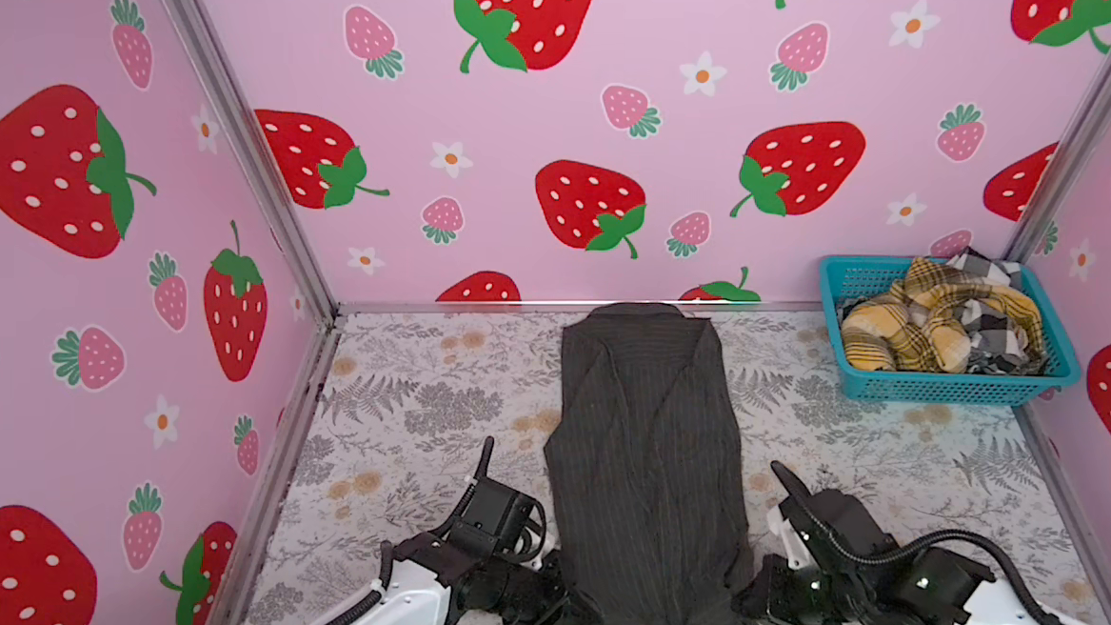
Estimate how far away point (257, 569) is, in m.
0.941
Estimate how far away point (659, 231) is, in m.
1.155
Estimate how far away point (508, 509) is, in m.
0.704
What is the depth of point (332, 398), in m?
1.108
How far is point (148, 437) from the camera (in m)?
0.818
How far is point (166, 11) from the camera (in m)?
0.841
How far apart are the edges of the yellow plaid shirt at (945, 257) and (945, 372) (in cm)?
22.5
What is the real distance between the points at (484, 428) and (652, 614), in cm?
38.8
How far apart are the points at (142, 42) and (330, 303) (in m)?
0.512
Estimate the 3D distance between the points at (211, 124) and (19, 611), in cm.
62.9
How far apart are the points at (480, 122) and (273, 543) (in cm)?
66.1
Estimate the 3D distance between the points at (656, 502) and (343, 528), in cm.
43.8
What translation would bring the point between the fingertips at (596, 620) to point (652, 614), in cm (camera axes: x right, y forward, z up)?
6.9, 5.5, -1.1
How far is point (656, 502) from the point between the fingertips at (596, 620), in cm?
20.7
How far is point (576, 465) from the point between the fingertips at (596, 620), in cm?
25.8
